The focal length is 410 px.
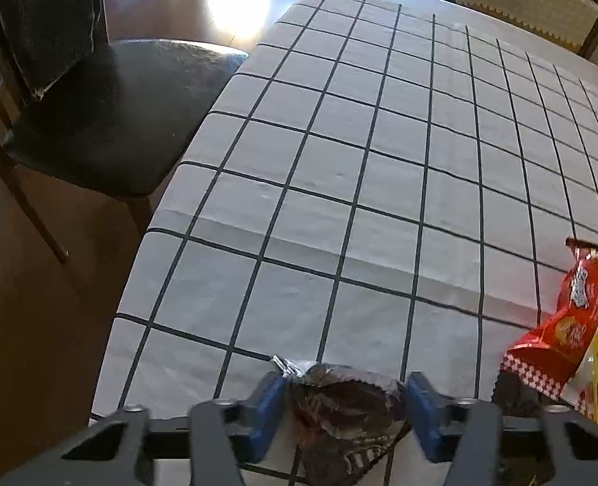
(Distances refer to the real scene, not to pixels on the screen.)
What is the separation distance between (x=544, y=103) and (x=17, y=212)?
130.9 centimetres

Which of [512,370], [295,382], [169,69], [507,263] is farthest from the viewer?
[169,69]

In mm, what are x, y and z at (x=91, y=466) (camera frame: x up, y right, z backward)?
(-40, -41, -63)

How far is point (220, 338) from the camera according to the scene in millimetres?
174

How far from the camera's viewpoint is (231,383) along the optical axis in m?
0.16

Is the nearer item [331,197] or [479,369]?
[479,369]

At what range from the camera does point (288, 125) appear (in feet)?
0.83

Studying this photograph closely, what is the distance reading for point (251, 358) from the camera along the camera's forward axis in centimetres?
17.1

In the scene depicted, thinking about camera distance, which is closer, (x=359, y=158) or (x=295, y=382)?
(x=295, y=382)

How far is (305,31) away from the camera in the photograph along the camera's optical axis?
12.85 inches

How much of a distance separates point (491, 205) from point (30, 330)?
3.456 ft

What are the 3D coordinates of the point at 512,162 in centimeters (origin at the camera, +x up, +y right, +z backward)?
(6.1, 15.1, -26.6)

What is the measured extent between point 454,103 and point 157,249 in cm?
24.0

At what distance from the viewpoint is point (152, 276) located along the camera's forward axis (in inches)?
7.37

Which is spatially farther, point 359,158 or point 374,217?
point 359,158

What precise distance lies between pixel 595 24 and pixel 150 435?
222.8 cm

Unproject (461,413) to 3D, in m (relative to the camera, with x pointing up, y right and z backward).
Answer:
(-0.042, 0.040, -0.091)

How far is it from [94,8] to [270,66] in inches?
28.34

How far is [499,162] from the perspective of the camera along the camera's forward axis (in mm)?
263

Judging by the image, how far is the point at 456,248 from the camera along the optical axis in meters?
0.22

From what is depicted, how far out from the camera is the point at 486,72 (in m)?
0.33

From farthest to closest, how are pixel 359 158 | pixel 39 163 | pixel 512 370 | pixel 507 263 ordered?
pixel 39 163 > pixel 359 158 > pixel 507 263 > pixel 512 370

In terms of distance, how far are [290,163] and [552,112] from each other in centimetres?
26.3
